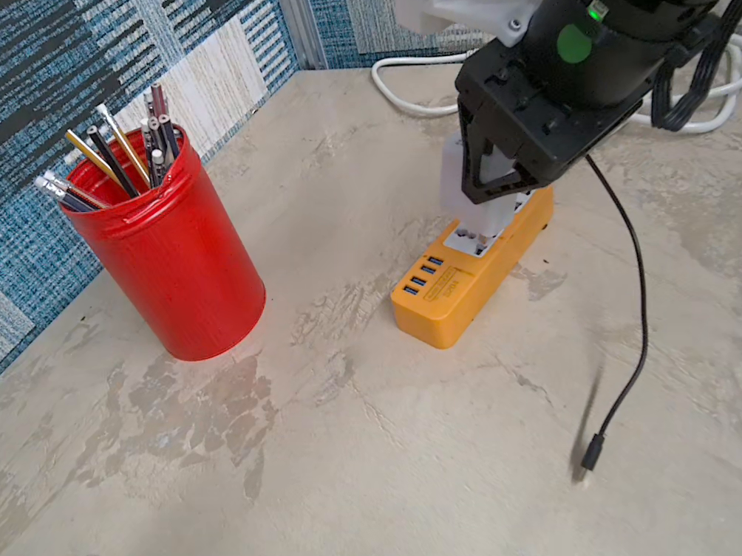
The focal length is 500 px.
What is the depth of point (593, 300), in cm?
34.2
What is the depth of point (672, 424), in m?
0.275
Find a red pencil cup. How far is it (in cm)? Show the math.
Pixel: (162, 239)
Endpoints: (116, 281), (225, 210)
Apparent size = √((225 - 116)² + (281 - 210)²) = 130 px
Real size ≈ 9.6 cm
Depth = focal length · real size / apparent size = 500 · 9.6 / 130 = 36.9 cm
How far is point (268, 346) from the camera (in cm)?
41.3
